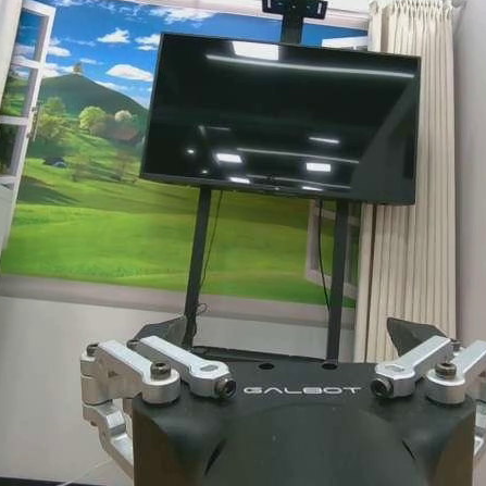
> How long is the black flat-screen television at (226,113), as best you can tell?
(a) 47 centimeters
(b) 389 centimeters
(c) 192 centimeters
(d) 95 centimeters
d
